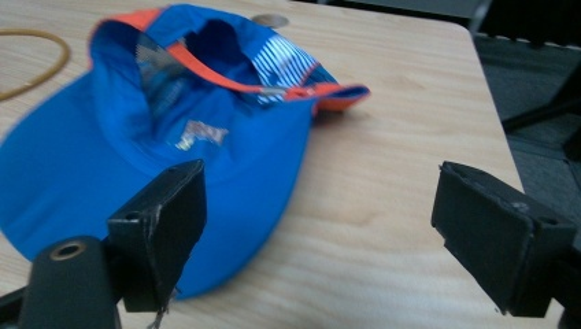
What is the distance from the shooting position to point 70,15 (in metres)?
0.38

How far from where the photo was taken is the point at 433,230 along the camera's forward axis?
0.566 feet

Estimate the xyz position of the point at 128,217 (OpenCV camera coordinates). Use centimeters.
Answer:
(-3.4, 1.1, 6.3)

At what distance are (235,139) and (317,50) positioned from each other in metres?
0.18

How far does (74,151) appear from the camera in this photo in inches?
7.69

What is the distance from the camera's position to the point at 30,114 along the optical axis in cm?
20.9

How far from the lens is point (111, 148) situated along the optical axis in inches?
7.79

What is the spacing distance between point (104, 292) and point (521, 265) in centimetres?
8.2

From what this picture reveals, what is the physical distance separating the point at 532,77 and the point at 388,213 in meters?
1.85

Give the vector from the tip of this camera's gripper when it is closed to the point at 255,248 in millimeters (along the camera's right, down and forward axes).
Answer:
(-26, 36, 39)

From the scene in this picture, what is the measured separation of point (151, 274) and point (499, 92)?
1.72 m

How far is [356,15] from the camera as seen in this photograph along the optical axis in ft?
1.33

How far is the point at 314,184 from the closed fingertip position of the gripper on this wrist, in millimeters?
83

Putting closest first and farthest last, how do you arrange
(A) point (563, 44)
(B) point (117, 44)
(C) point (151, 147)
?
1. (C) point (151, 147)
2. (B) point (117, 44)
3. (A) point (563, 44)

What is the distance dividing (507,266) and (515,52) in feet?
7.17

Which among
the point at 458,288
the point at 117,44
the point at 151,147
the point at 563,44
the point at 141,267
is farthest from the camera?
the point at 563,44

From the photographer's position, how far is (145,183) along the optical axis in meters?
0.18

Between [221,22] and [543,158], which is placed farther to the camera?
[543,158]

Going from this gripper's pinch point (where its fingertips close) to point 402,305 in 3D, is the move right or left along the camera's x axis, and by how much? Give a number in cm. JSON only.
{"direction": "right", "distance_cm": 4.6}

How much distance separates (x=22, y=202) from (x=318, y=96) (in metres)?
0.19

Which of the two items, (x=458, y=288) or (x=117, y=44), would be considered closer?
(x=458, y=288)

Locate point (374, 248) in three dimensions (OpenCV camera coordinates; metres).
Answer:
(0.047, 0.047, 0.164)

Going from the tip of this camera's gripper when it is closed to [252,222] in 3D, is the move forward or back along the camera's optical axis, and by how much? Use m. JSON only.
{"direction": "forward", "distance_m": 0.047}

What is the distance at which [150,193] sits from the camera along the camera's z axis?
2.90 inches

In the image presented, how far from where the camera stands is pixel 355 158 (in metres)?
0.21

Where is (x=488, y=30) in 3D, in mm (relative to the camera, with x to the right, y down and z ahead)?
(1212, -813, 1803)
